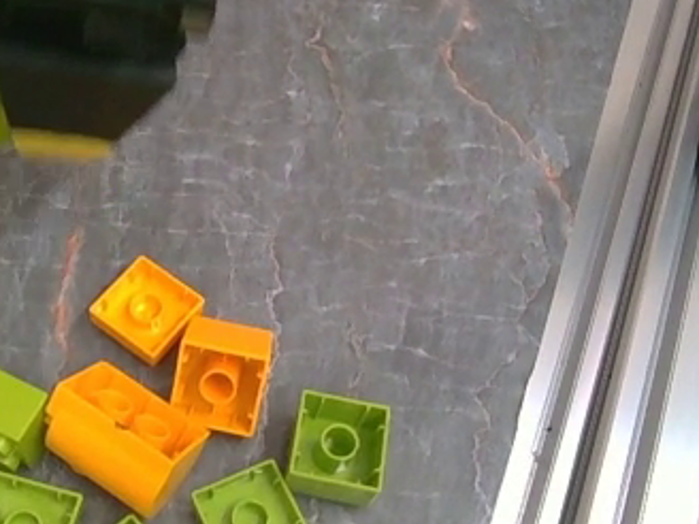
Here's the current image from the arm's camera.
1. Which has the larger distance to the camera, the spot at (640, 292) or the spot at (574, 88)?
the spot at (574, 88)
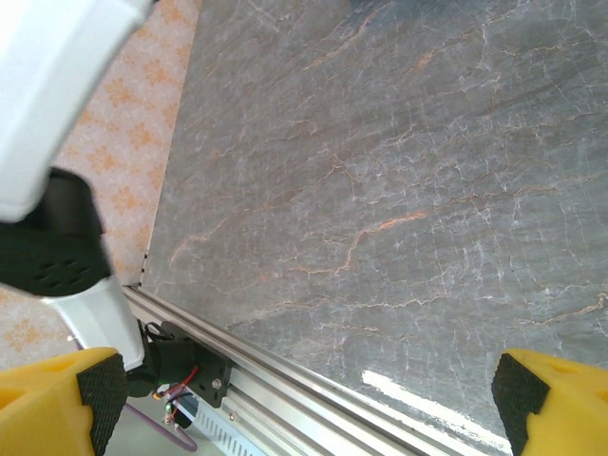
2. Which has the larger distance to the camera, the spot at (478, 432) or the spot at (142, 23)?
the spot at (478, 432)
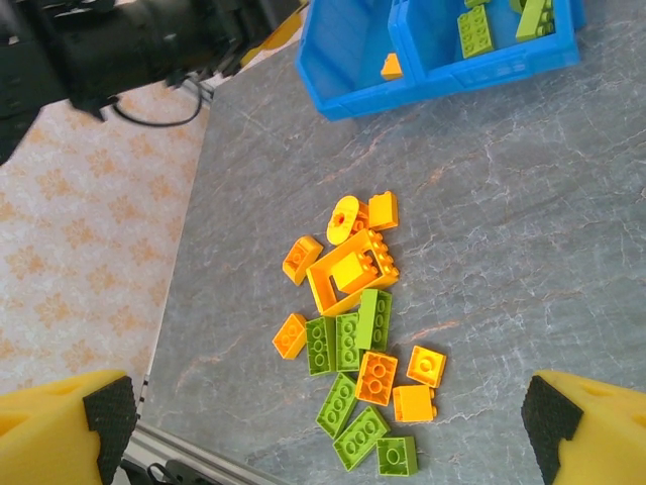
3. Which has the larger distance to the camera, the spot at (608, 441) or the spot at (451, 407)?
the spot at (451, 407)
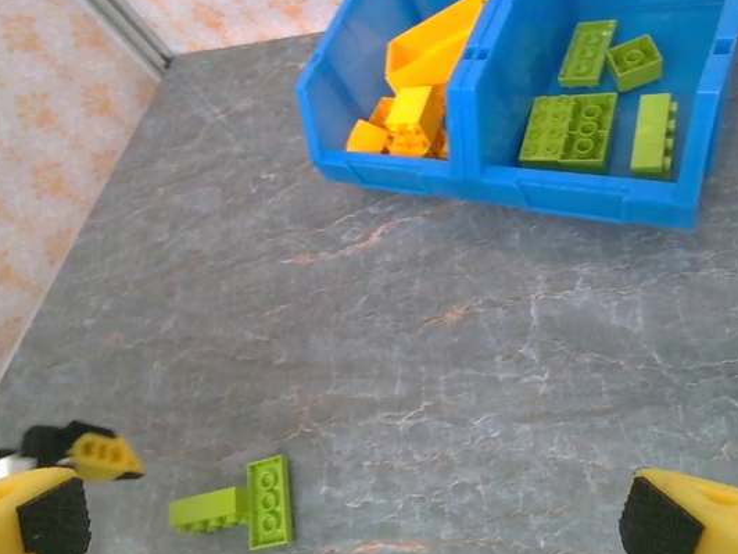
4. Which has the larger distance to the camera, the spot at (249, 53) or the spot at (658, 82)?
the spot at (249, 53)
